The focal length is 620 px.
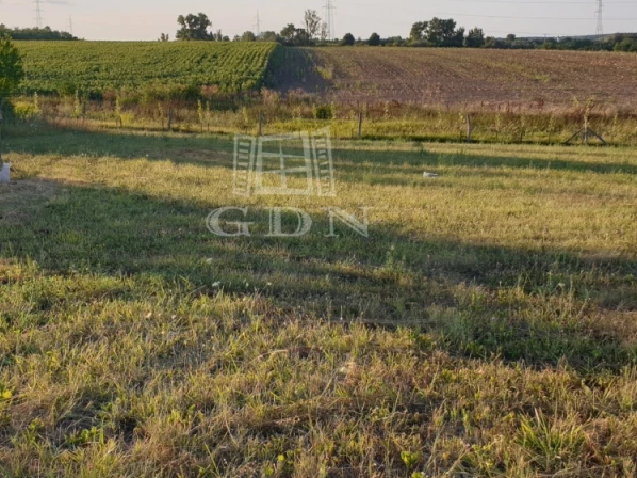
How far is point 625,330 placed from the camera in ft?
14.0

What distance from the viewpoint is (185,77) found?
40.7m

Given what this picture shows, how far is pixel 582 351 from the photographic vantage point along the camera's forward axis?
3966 mm

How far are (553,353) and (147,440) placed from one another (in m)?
2.44

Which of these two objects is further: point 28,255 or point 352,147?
point 352,147

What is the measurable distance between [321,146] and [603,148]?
854cm

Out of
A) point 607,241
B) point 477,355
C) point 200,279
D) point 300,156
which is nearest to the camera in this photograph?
point 477,355

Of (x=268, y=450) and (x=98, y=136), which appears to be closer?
(x=268, y=450)

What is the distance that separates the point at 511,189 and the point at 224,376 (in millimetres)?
7819

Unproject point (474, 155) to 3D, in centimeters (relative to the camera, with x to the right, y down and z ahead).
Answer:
(388, -211, 1560)

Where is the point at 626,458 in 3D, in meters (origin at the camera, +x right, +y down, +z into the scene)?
(1.34, 0.95, 2.86)

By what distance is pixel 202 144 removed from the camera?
1661 cm

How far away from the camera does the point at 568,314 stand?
14.9ft

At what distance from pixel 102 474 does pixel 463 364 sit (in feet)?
6.78

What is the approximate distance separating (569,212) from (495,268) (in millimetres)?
3133

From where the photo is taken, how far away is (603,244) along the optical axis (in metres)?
6.57

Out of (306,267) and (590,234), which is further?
(590,234)

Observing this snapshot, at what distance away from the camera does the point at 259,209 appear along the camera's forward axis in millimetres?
7900

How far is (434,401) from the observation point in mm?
3305

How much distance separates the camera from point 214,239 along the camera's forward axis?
6.31 m

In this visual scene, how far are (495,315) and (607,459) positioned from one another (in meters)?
1.65

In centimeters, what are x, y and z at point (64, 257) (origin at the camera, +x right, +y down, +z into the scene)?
(-224, 16, 541)

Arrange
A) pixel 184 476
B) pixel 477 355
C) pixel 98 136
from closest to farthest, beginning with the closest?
pixel 184 476 < pixel 477 355 < pixel 98 136
